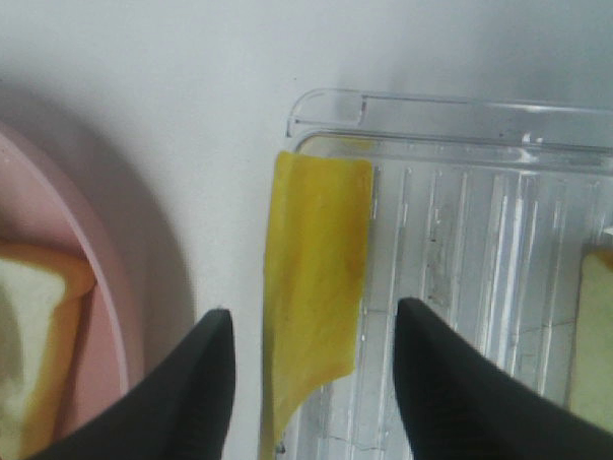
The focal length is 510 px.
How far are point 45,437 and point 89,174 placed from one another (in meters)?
0.101

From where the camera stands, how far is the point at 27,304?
0.179m

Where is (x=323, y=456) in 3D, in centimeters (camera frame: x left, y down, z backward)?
(-0.7, 8.9, -20.5)

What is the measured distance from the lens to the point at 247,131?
0.622ft

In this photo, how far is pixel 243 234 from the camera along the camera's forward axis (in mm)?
195

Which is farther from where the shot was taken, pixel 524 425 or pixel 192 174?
pixel 192 174

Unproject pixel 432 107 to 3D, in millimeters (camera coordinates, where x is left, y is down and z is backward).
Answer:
(-46, -44, -182)

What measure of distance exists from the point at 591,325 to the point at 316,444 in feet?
0.360

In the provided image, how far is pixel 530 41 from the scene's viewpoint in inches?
6.98

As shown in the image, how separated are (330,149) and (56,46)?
11.1cm

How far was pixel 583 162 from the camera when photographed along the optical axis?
180 millimetres

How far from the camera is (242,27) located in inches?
7.26

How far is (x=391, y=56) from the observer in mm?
182

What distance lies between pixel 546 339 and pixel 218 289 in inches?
4.89

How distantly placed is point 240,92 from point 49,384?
0.127 meters

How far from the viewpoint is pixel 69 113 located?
0.639 ft

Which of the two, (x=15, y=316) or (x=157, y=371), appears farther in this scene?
(x=15, y=316)

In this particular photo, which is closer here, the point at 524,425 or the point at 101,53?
the point at 524,425

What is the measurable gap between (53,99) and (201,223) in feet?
0.244

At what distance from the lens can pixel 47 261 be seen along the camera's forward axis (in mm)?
181

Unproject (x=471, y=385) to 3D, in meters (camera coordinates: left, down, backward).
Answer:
(-0.026, 0.025, -0.083)
